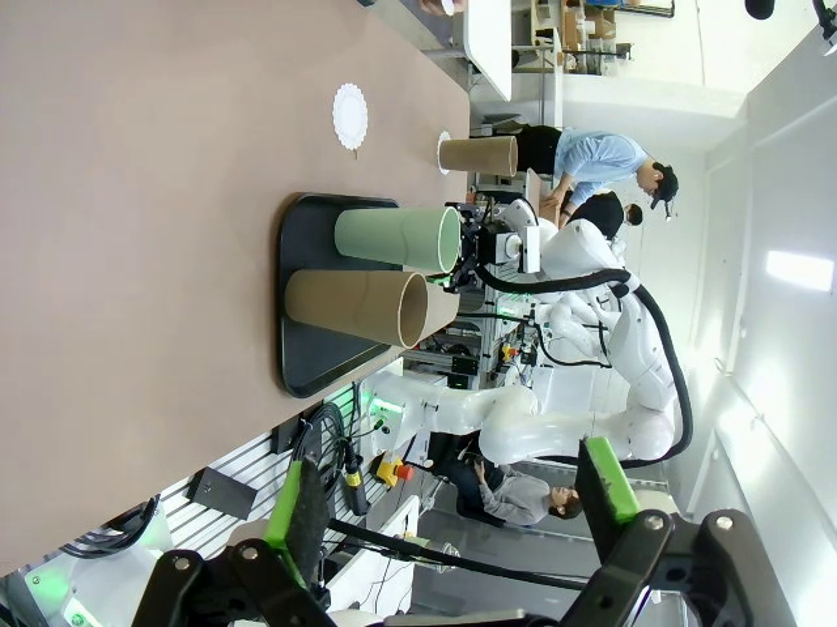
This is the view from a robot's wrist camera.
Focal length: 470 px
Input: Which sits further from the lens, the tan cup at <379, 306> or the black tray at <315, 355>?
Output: the black tray
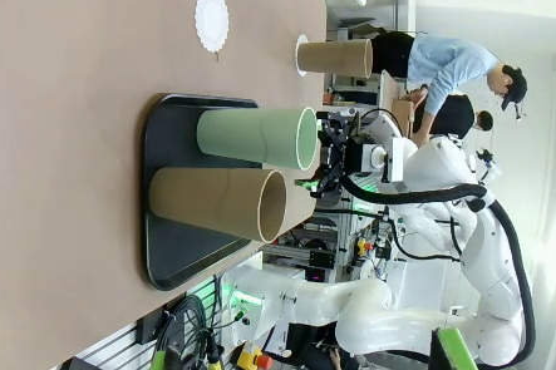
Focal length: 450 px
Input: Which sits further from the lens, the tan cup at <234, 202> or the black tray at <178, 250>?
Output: the black tray
